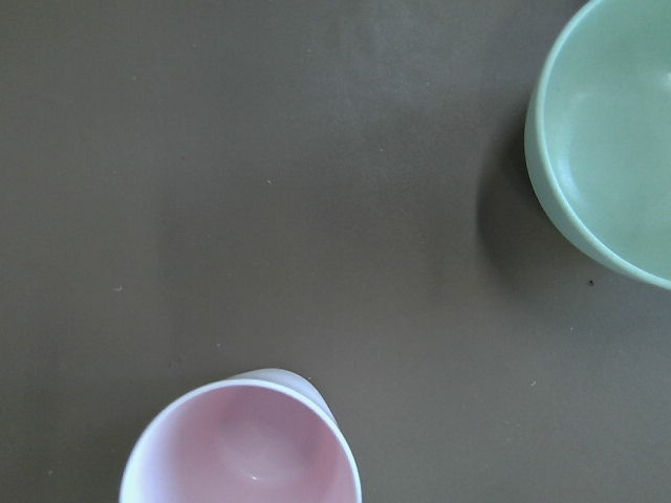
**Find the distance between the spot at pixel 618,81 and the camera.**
0.23 metres.

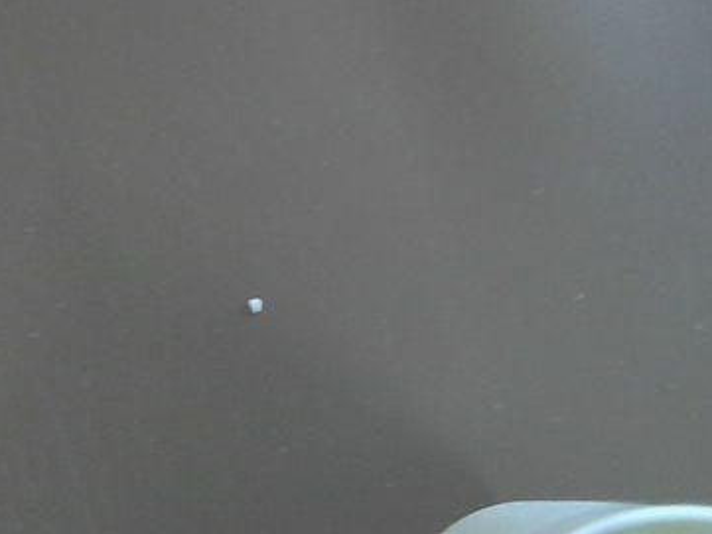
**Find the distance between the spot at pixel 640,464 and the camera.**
0.24 metres.

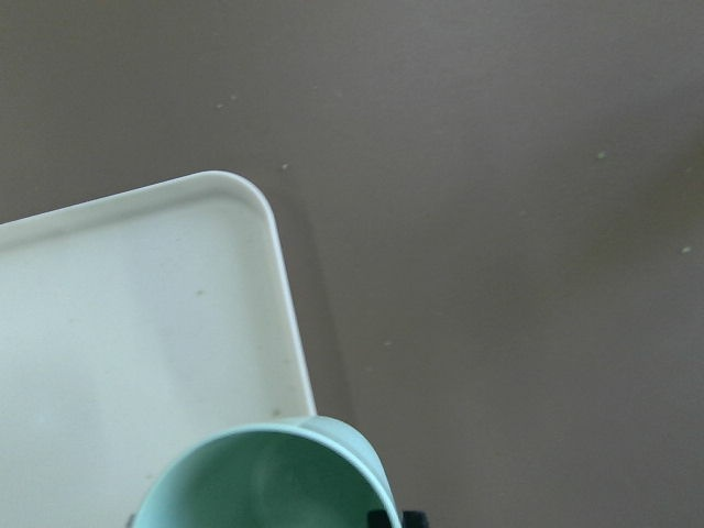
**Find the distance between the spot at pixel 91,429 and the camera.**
0.27 metres.

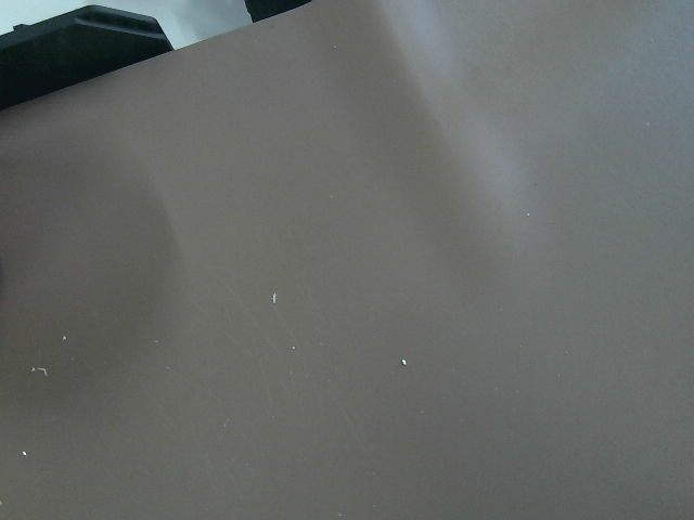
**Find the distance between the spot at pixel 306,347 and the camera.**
0.35 metres.

